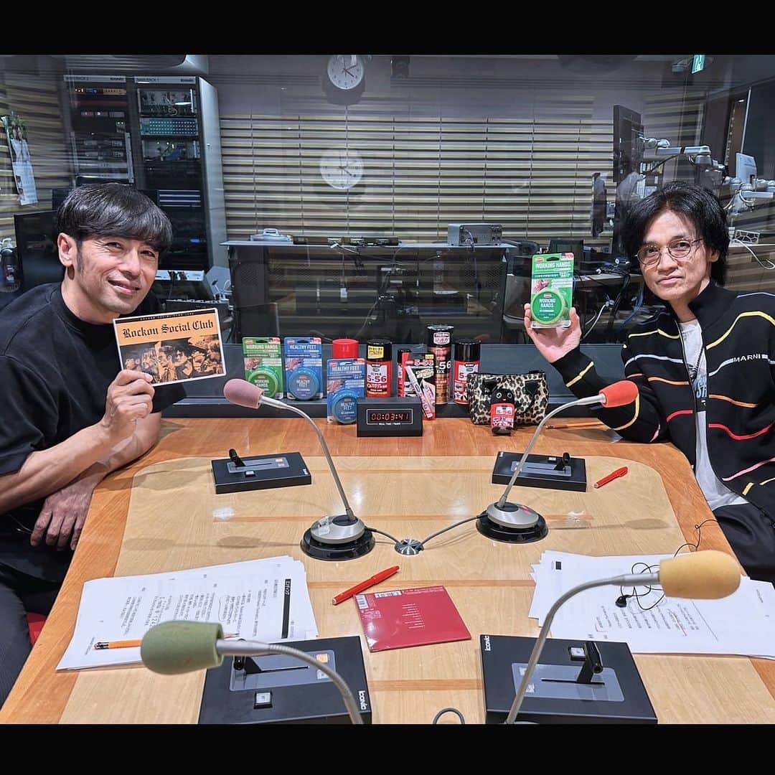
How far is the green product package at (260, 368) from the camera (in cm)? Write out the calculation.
Edge pixels: (261, 337), (265, 395)
Actual size parallel to the image plane ≈ 19.9 cm
Size in pixels = √((265 - 261)² + (395 - 337)²) = 58 px
Focal length ≈ 650 px
Depth = focal length × actual size / size in pixels = 650 × 19.9 / 58 = 223.0 cm
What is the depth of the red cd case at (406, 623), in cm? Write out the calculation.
Edge pixels: (361, 626), (460, 614)
Actual size parallel to the image plane ≈ 17.6 cm
Size in pixels = √((460 - 361)² + (626 - 614)²) = 100 px
Depth = focal length × actual size / size in pixels = 650 × 17.6 / 100 = 114.4 cm
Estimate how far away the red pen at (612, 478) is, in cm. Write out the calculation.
Edge pixels: (593, 485), (628, 469)
Actual size parallel to the image plane ≈ 10.0 cm
Size in pixels = √((628 - 593)² + (485 - 469)²) = 38 px
Depth = focal length × actual size / size in pixels = 650 × 10.0 / 38 = 171.1 cm
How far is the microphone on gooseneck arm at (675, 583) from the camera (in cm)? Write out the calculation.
Edge pixels: (508, 712), (742, 573)
Actual size parallel to the image plane ≈ 29.0 cm
Size in pixels = √((742 - 508)² + (712 - 573)²) = 272 px
Depth = focal length × actual size / size in pixels = 650 × 29.0 / 272 = 69.3 cm
